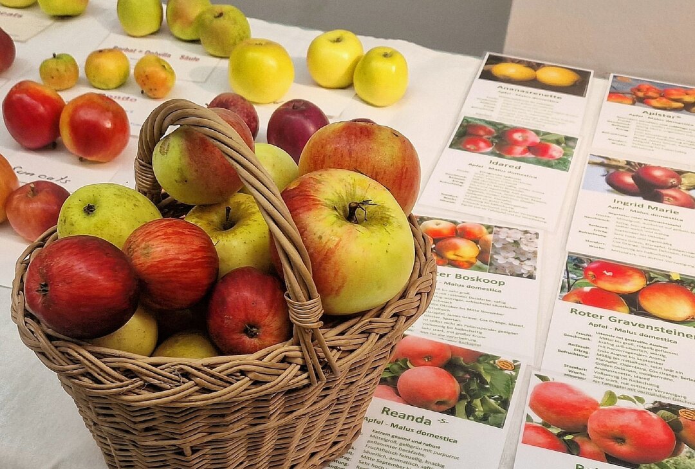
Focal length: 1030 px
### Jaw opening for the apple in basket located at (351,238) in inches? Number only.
3.7

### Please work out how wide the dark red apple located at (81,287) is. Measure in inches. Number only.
2.7

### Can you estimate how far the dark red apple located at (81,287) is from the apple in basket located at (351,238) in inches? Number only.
6.6

